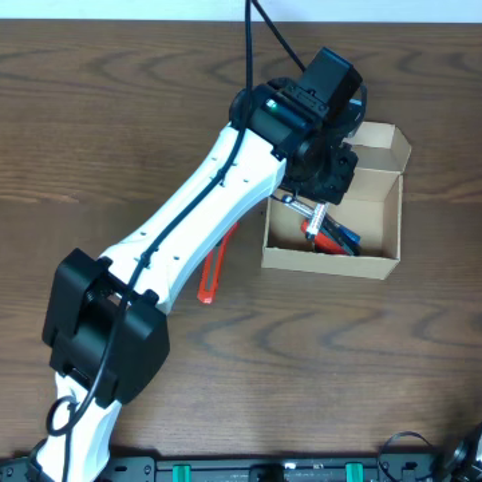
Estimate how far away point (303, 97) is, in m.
0.601
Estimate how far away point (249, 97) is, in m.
0.550
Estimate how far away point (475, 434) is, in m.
0.725
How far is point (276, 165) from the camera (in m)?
0.527
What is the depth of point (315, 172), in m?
0.671
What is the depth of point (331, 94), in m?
0.597
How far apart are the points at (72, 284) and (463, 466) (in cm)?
50.8
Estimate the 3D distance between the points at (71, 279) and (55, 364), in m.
0.109
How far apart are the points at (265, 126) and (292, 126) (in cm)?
2.4
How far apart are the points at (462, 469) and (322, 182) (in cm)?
37.0
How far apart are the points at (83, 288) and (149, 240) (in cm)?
6.3
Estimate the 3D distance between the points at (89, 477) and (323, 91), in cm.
47.5
